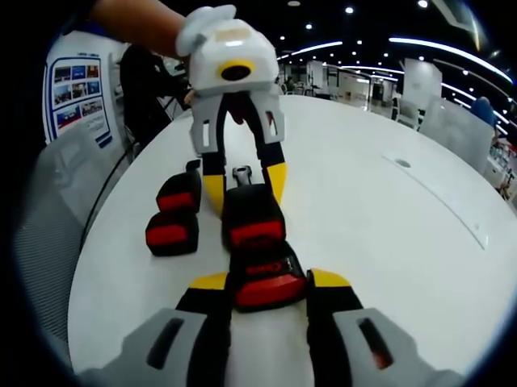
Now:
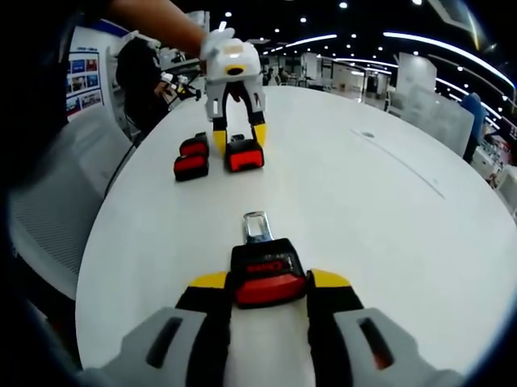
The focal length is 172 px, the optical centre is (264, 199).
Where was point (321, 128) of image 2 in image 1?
[349, 156]
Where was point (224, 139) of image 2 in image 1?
[221, 188]
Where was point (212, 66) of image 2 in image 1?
[196, 63]
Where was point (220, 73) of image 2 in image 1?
[209, 77]
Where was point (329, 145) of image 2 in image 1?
[367, 187]
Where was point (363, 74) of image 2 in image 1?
[369, 81]
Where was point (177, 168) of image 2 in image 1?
[151, 240]
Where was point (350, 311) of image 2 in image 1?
on the gripper
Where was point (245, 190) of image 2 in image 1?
hidden
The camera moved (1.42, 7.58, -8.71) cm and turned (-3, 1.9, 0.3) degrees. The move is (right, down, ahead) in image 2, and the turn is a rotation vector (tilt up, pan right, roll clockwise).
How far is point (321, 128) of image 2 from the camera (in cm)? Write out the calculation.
In image 1: (349, 156)
Lens distortion: too large to triangulate
Estimated depth ≈ 38.7 cm
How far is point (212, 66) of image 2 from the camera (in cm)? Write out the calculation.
In image 1: (196, 63)
Lens distortion: too large to triangulate
Estimated depth ≈ 17.0 cm
